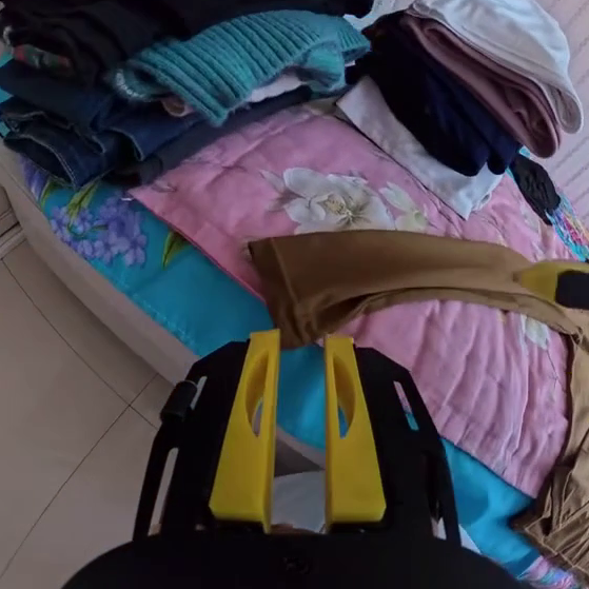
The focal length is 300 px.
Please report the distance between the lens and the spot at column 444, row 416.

~23.2 cm

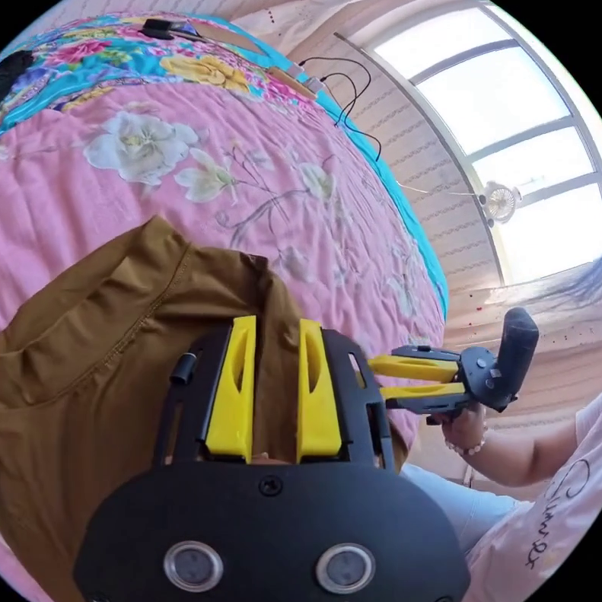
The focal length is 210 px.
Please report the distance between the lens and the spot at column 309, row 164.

~34.1 cm

